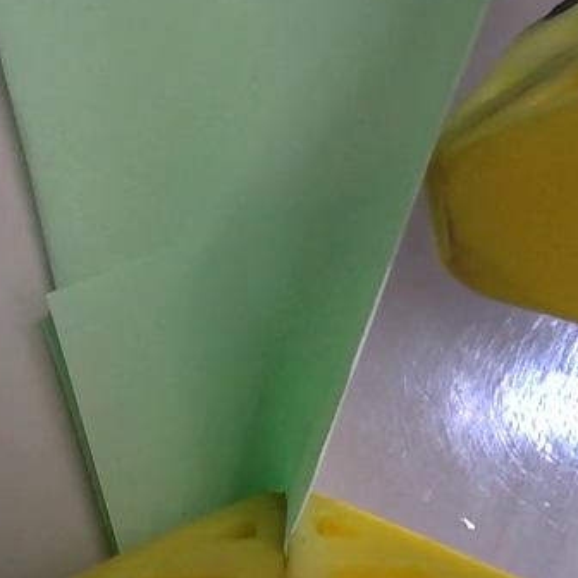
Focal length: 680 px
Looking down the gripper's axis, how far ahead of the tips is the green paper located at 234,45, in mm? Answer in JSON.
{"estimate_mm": 33}

